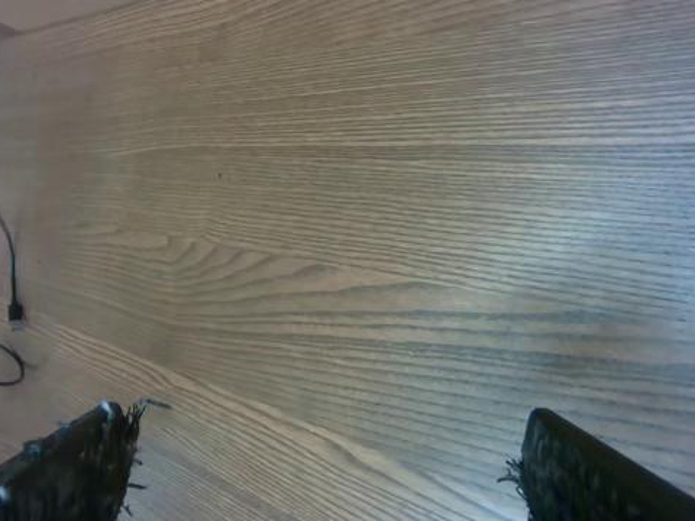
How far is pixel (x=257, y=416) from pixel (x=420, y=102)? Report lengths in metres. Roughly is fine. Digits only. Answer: 0.27
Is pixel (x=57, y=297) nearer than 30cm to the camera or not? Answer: no
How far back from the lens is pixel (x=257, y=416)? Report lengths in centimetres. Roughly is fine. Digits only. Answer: 38
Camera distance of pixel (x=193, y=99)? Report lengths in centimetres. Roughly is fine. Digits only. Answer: 45
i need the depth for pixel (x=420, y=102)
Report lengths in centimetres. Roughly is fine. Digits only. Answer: 33
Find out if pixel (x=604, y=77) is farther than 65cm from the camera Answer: no
